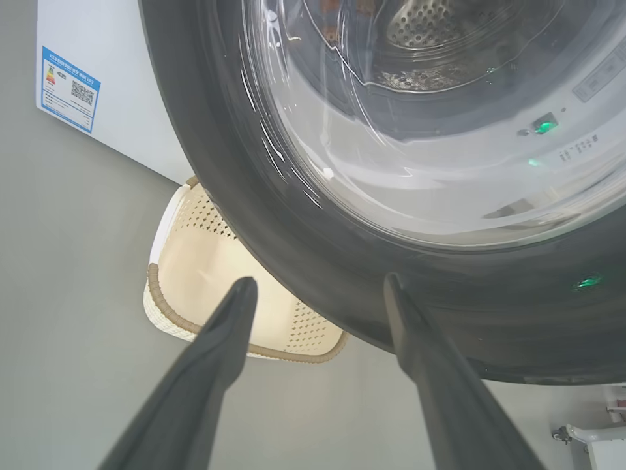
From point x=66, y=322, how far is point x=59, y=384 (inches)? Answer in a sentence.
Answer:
The direct distance between point x=66, y=322 and point x=59, y=384 works out to 2.7 in.
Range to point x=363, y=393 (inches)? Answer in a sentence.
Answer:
In this image, the depth of point x=363, y=393 is roughly 24.0 in.
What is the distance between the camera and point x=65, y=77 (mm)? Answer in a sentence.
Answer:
The z-distance from the camera to point x=65, y=77 is 384 mm.
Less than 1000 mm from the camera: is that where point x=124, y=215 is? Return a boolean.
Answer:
True
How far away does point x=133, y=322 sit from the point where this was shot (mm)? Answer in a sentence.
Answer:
The estimated depth of point x=133, y=322 from the camera is 435 mm.
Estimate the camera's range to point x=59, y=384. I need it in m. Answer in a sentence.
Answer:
Point x=59, y=384 sits 0.363 m from the camera.
